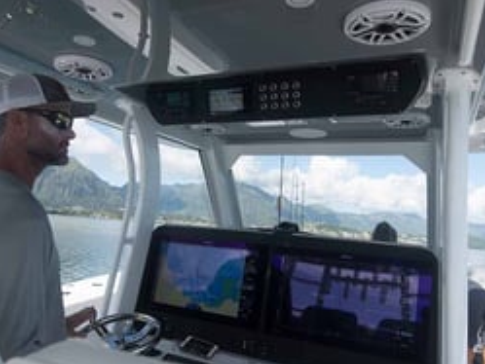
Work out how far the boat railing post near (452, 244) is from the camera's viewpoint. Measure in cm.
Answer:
It's roughly 138.8cm from the lens.
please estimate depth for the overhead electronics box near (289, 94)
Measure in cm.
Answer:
Roughly 179.1cm.
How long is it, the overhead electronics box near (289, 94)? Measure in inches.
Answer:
That's around 45.8in.
